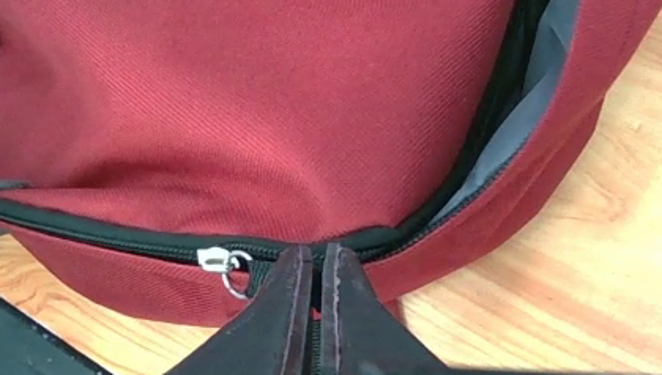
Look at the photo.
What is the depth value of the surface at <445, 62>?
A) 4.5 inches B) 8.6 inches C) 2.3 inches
B) 8.6 inches
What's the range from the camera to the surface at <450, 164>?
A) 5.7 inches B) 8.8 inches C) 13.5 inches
B) 8.8 inches
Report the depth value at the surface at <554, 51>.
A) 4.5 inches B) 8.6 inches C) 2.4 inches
B) 8.6 inches
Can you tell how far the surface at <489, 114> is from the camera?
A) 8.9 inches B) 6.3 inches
A) 8.9 inches
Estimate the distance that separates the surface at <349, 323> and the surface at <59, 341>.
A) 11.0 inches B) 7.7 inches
A) 11.0 inches
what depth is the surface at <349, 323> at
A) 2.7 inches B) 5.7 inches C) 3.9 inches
C) 3.9 inches
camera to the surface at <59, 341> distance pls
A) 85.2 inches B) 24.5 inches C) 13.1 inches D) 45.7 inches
C) 13.1 inches
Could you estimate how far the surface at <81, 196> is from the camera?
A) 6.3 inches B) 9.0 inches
B) 9.0 inches
